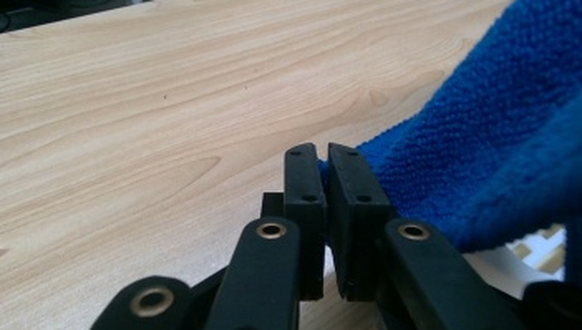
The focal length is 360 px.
The distance from the camera to the surface at x=173, y=145 is 191 millimetres.
Looking through the camera, the surface at x=5, y=156 is about 180 millimetres away.
Seen from the camera, the surface at x=25, y=146 lies at a depth of 185 millimetres.
Along the camera's viewing axis, the surface at x=179, y=110 is 208 millimetres out.
The depth of the surface at x=453, y=22 is 288 millimetres.
Between the surface at x=203, y=196 and the surface at x=101, y=284, the lens is nearest to the surface at x=101, y=284.
distance from the surface at x=179, y=110 to the surface at x=173, y=145 is roughly 27 millimetres
